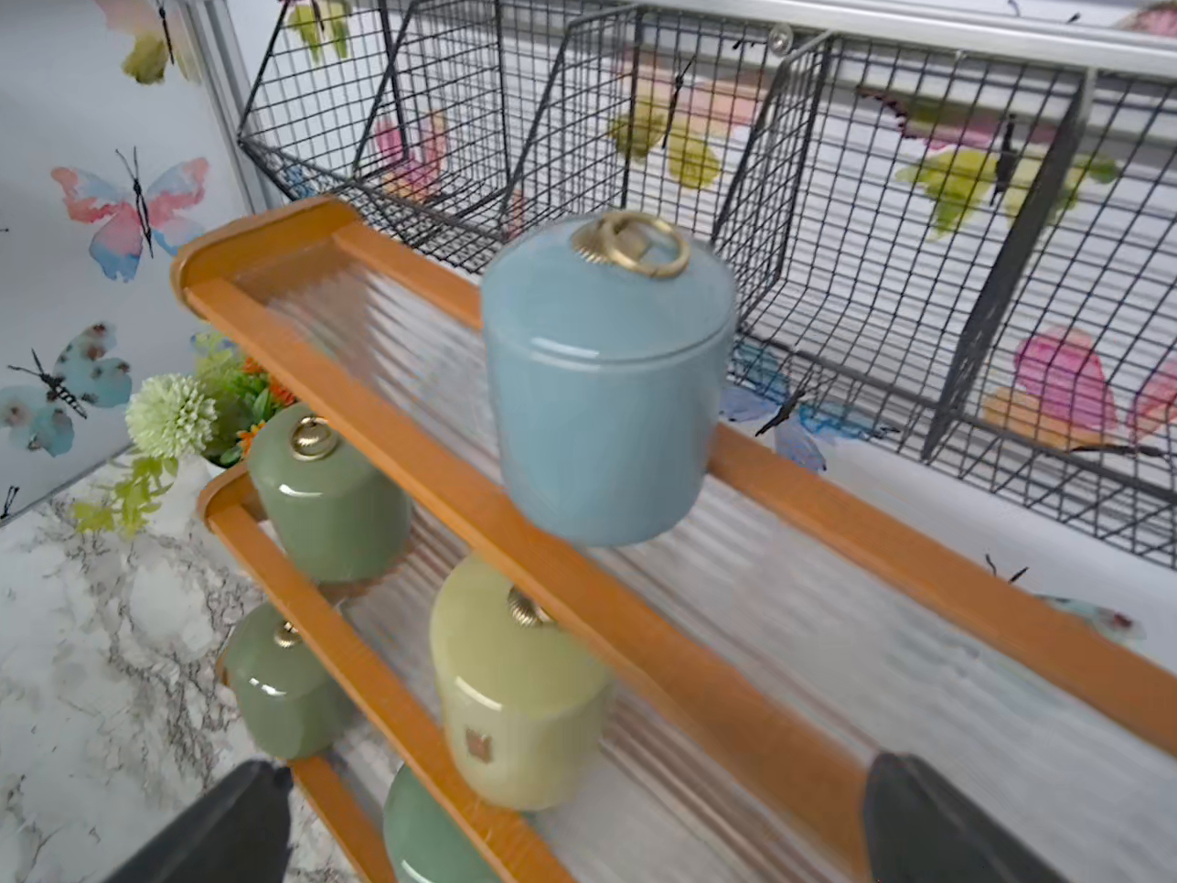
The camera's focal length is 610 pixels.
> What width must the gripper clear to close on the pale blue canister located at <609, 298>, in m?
0.067 meters
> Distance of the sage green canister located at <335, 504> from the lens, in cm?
31.0 centimeters
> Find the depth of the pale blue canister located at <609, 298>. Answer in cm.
16.1 centimeters
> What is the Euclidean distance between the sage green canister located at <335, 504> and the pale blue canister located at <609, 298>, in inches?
8.1 inches
